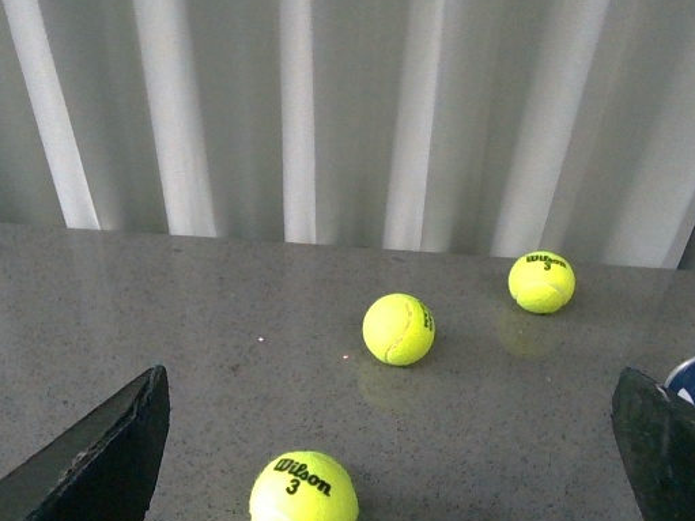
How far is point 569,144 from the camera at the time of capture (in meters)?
0.634

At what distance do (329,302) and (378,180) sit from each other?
0.597 ft

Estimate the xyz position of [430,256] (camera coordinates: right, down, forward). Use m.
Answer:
(0.108, -0.005, 0.714)

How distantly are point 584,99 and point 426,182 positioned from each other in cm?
19.5

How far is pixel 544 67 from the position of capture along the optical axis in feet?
1.981

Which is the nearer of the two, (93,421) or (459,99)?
(93,421)

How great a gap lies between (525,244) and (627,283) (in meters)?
0.134

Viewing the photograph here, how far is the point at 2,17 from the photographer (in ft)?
1.970

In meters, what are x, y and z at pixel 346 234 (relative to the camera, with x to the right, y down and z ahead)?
(-0.002, -0.034, 0.733)

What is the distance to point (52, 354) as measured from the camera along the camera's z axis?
0.499 m

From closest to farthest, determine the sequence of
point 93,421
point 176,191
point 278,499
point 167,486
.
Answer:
point 93,421
point 278,499
point 167,486
point 176,191

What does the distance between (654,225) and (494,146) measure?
0.235 m

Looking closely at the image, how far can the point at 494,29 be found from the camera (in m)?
0.589

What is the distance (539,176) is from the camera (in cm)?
65.6

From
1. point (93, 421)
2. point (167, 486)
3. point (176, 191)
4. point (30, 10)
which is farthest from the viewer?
point (176, 191)

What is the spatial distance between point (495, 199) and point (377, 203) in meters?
0.150

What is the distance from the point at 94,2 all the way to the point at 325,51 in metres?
0.263

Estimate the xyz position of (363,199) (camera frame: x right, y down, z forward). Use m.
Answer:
(0.021, -0.079, 0.711)

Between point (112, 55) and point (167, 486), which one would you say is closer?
point (167, 486)

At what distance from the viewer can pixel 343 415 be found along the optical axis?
454 mm

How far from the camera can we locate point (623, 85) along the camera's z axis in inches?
24.21

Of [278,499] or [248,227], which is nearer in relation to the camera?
[278,499]

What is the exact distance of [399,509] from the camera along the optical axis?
14.84 inches
